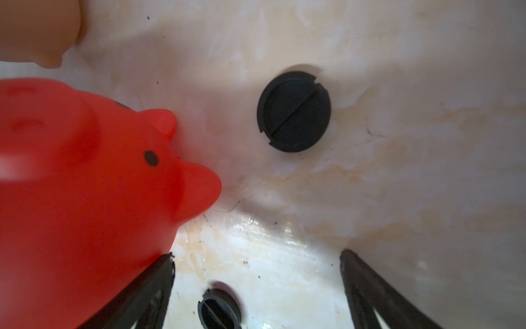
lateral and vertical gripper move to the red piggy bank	left by 5.9 cm / up by 4.6 cm
